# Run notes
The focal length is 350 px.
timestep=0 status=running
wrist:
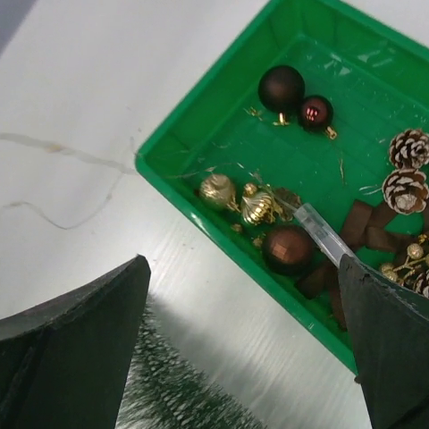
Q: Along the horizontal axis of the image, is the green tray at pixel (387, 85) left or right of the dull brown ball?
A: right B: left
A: A
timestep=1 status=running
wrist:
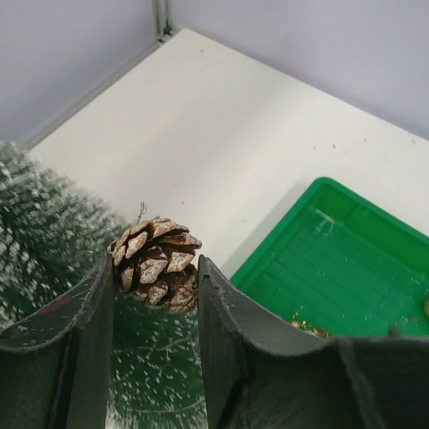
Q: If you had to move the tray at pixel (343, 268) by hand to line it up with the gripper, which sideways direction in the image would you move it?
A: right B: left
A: B
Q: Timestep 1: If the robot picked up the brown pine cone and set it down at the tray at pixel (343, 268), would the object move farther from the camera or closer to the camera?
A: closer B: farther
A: B
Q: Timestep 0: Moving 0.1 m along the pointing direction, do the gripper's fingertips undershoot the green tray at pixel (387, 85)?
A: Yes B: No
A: A
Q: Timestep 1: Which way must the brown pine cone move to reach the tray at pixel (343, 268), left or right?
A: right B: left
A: A
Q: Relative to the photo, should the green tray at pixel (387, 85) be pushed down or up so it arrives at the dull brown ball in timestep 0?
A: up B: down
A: B
